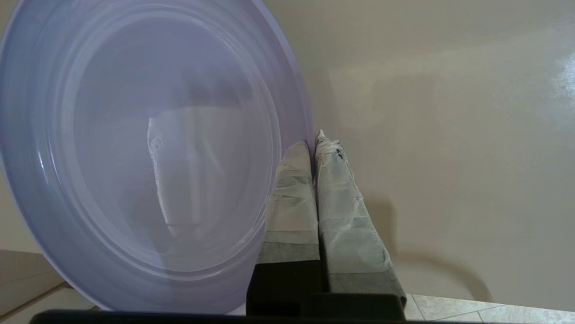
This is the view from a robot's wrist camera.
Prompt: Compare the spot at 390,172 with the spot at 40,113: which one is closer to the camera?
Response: the spot at 390,172

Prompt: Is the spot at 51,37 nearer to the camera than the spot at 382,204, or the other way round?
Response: the spot at 382,204

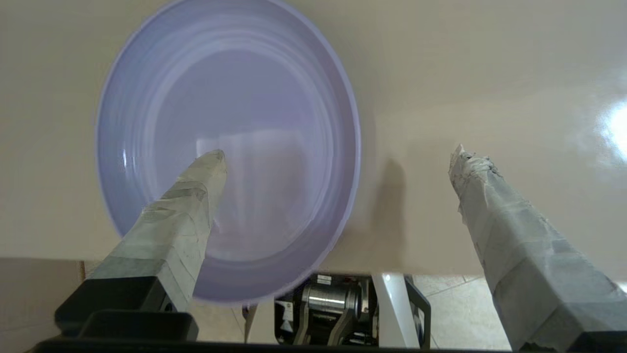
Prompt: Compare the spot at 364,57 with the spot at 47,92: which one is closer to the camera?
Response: the spot at 364,57

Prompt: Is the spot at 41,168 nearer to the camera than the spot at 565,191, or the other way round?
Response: the spot at 565,191

